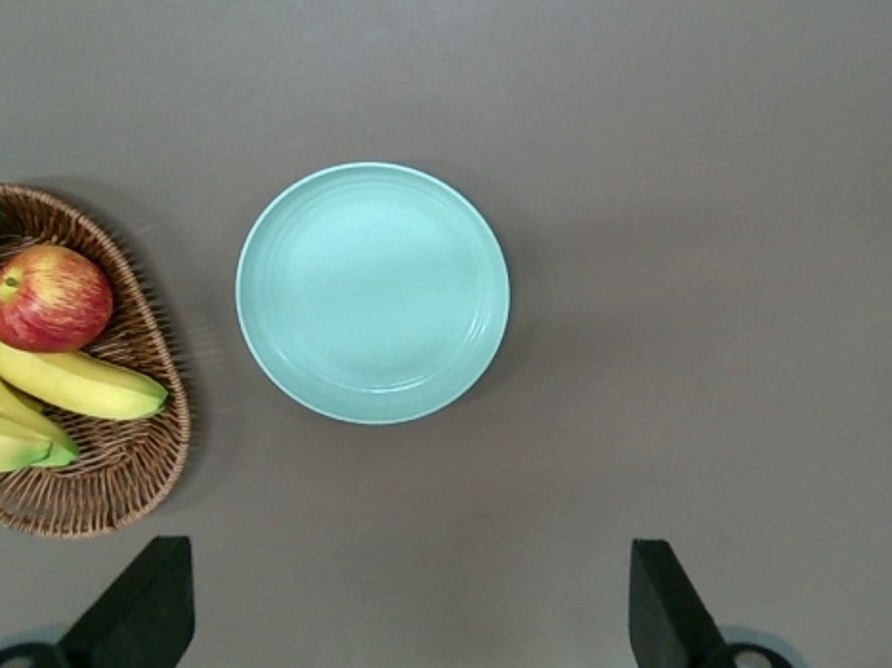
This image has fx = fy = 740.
Would a ruler show the plate at column 371, row 294 as wider than 300 millimetres? Return a boolean.
false
Camera distance of the brown wicker basket?
576 millimetres
